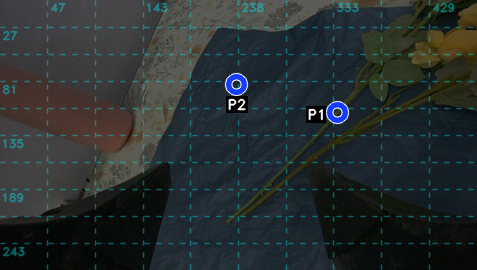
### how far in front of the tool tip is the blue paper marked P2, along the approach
27.4cm

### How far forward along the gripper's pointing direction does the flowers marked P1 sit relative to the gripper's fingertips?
13.5cm

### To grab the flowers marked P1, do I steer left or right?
Right

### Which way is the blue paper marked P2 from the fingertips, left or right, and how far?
0.7cm left

